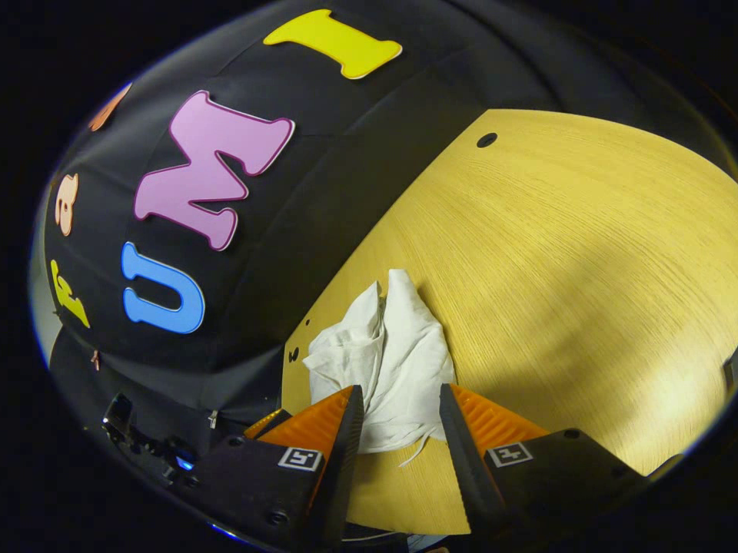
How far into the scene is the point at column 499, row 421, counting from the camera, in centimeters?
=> 8.5 centimeters
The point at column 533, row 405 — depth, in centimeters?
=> 17.8 centimeters
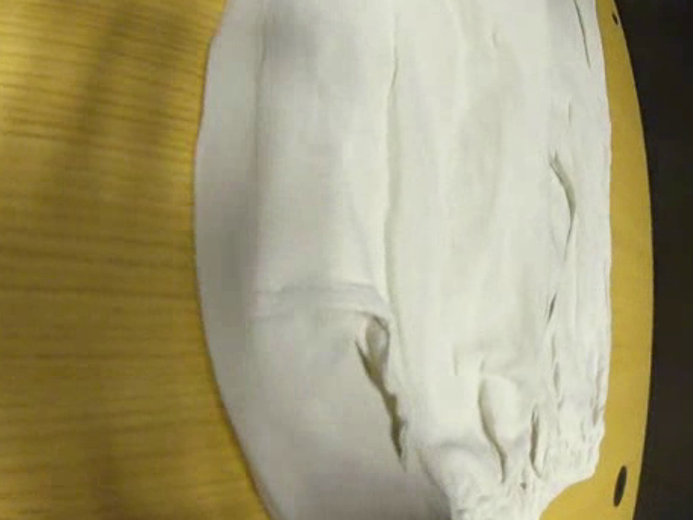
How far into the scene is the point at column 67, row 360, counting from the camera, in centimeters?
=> 9.2 centimeters
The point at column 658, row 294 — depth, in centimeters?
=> 60.7 centimeters
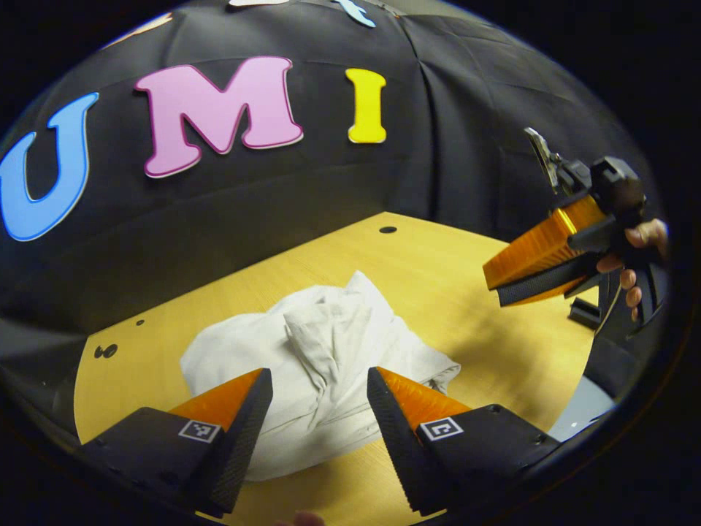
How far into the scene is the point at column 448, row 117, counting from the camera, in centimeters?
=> 66.8 centimeters
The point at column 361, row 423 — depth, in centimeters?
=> 17.7 centimeters
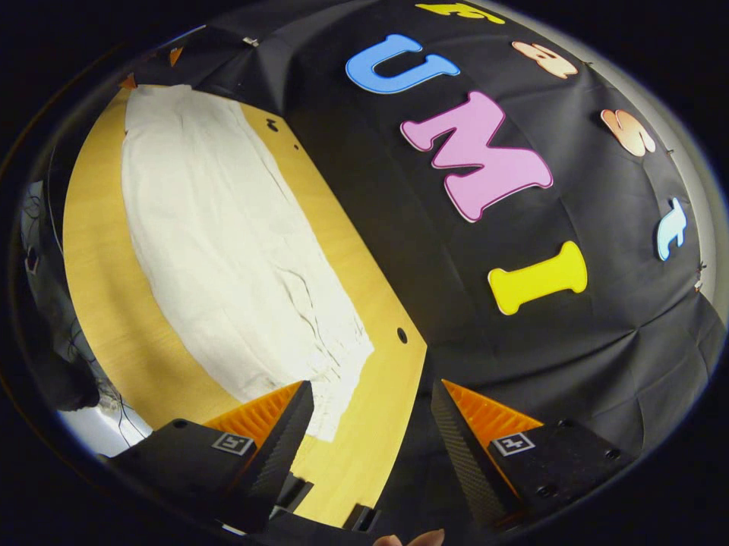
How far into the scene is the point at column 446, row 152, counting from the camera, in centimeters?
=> 60.3 centimeters
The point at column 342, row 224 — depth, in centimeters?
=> 77.2 centimeters
